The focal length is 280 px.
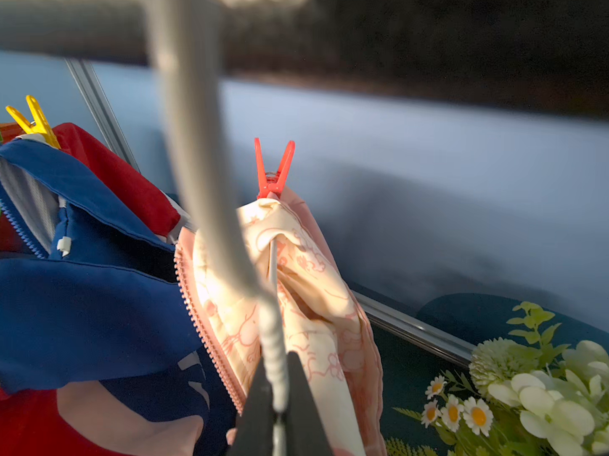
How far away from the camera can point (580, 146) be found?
12.09 inches

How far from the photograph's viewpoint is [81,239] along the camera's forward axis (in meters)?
0.258

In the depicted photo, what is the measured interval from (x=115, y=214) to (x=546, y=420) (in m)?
0.416

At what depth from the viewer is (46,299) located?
19.4 centimetres

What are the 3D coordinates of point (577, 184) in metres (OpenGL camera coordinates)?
(0.282, 0.043, -0.331)

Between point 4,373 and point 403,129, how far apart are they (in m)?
0.425

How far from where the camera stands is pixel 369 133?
0.391m

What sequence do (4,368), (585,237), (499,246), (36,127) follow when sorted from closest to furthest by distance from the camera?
1. (4,368)
2. (36,127)
3. (585,237)
4. (499,246)

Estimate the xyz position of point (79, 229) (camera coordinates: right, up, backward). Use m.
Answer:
(-0.227, -0.001, -0.260)

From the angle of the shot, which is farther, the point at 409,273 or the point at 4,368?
the point at 409,273

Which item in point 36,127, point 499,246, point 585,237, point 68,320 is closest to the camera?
point 68,320

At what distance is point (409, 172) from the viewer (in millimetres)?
404

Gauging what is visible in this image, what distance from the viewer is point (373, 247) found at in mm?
536

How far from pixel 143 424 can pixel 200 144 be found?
1.081 feet

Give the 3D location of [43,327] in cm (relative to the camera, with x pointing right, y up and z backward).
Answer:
(-19.2, -6.8, -19.0)

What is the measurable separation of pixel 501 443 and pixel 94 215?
16.25 inches

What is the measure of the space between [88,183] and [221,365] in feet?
0.868

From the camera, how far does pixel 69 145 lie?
323mm

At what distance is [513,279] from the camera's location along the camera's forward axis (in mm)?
441

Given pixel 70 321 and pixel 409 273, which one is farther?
pixel 409 273

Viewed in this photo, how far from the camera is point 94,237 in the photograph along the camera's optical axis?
0.271 meters

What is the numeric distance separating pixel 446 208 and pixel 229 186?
1.372 feet

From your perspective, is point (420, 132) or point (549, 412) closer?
point (549, 412)
